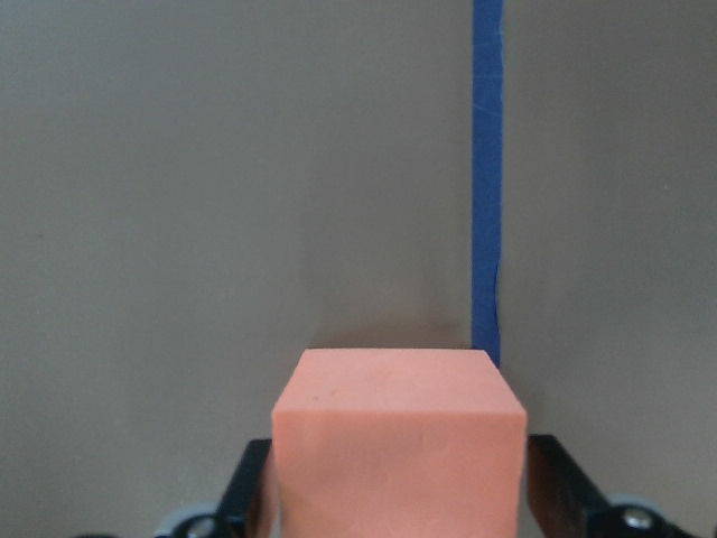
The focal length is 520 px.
**Question:** Guess how far the surface at [312, 337] is from the lens.
**Answer:** roughly 183 mm

**Question:** Would you say the surface at [465, 475] is behind the surface at [438, 187], depth-wise, from the camera's view? Reply YES or NO.
**Answer:** NO

**Question:** How far from the camera would you say the surface at [313, 344] is?
**Answer:** roughly 184 mm

**Question:** How far is the surface at [613, 333] from where the picture was taken?
**Answer:** roughly 178 mm

**Question:** Camera-to-surface at [343, 281] range?
**Answer:** roughly 180 mm

**Question:** How far is the surface at [313, 344] from the surface at [613, 333]?
**Answer:** roughly 104 mm

**Question:** Is the surface at [574, 280] less than 120 mm away from where the picture was taken? Reply YES or NO.
**Answer:** NO

**Question:** Give an estimate of the distance between the surface at [574, 280] and the surface at [343, 281].
**Answer:** roughly 79 mm

